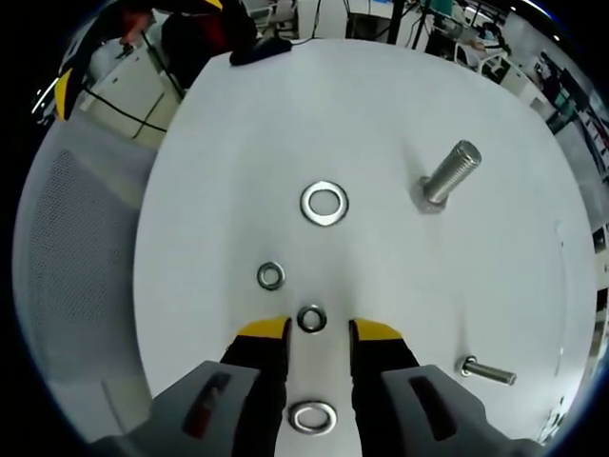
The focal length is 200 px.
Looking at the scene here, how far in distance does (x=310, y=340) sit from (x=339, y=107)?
216 mm

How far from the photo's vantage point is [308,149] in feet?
0.540

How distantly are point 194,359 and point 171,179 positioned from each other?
0.164m

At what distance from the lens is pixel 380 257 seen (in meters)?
0.135

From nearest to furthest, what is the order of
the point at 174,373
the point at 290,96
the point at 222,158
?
the point at 174,373
the point at 222,158
the point at 290,96

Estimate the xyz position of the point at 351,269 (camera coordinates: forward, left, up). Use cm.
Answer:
(13.3, -2.7, -2.5)

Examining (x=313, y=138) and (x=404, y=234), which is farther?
(x=313, y=138)

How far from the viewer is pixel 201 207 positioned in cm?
15.0

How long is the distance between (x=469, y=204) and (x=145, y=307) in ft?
1.019

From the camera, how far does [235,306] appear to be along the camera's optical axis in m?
0.126

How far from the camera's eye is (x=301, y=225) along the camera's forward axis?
143 millimetres

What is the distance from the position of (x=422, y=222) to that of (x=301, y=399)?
6.31 inches

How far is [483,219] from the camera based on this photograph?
0.143 meters

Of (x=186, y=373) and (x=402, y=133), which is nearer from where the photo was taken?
(x=186, y=373)

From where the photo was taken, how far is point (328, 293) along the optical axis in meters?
0.129

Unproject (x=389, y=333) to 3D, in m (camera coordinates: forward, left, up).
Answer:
(0.085, -0.038, -0.049)

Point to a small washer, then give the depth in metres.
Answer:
(311, 319), 0.123 metres

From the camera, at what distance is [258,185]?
15.4cm
